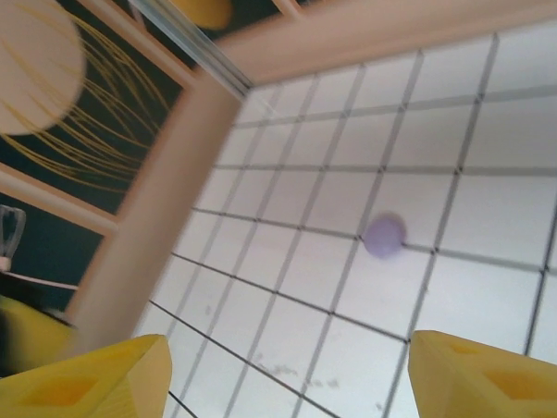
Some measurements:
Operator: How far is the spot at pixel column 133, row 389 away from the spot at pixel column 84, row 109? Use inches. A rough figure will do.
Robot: 28 in
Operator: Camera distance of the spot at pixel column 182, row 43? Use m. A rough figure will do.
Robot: 0.77 m
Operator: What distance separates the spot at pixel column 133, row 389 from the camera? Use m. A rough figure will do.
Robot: 0.07 m
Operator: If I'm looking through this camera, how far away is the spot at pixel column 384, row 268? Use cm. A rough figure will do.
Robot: 42 cm
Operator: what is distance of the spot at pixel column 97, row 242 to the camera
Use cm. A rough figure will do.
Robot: 70 cm
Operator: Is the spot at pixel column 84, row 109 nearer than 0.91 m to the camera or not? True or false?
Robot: True
